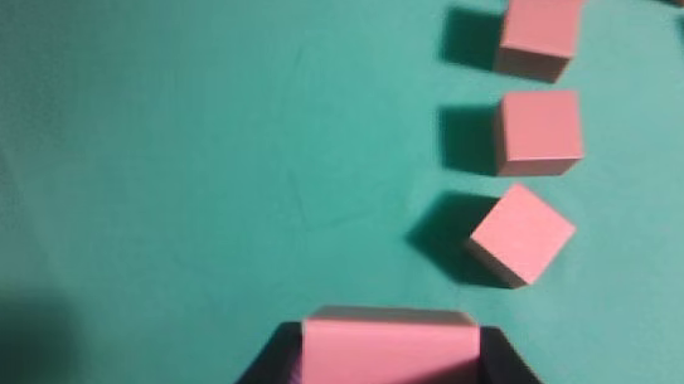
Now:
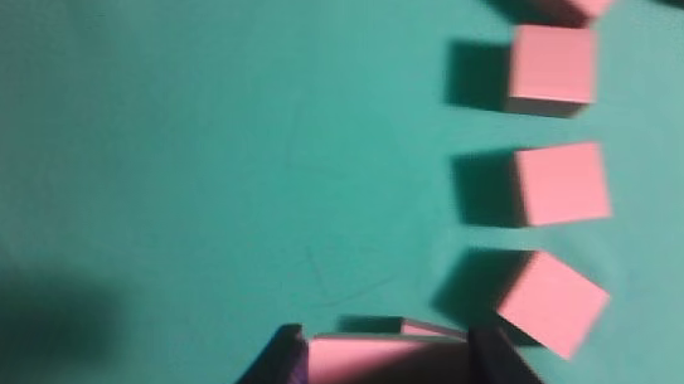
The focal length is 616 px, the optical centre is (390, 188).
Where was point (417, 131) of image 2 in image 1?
[410, 81]
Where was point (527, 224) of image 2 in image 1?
[505, 163]
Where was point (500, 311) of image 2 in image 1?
[473, 237]
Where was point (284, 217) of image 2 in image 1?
[275, 144]
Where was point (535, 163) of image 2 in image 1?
[518, 105]
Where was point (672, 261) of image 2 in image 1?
[638, 222]
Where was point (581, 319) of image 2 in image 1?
[548, 250]
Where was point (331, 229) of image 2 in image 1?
[319, 160]
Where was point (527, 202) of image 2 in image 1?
[507, 140]
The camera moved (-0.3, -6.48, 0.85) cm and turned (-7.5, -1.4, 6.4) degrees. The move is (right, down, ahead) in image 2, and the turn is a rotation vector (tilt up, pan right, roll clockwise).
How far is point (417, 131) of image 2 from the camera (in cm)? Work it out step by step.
In image 1: (410, 81)
Lens distortion: small
Without the rotation = (410, 81) rotated by (7.5, 1.4, -6.4) degrees = (409, -7)
Disparity in y = -7 - 131 = -138 px
Pixels from centre = -7 - 188 = -195 px
Depth = (focal length * move down - pixels from centre * move ahead) / disparity = (616 * (-6.48) - (-195) * 0.85) / (-138) = (-3991.68 - (-165.75)) / (-138) = -3825.93 / (-138) = 27.7 cm
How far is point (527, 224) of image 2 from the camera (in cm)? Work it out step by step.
In image 1: (505, 163)
Lens distortion: small
Without the rotation = (505, 163) rotated by (7.5, 1.4, -6.4) degrees = (514, 67)
Disparity in y = 67 - 224 = -157 px
Pixels from centre = 67 - 188 = -121 px
Depth = (focal length * move down - pixels from centre * move ahead) / disparity = (616 * (-6.48) - (-121) * 0.85) / (-157) = (-3991.68 - (-102.85)) / (-157) = -3888.83 / (-157) = 24.8 cm
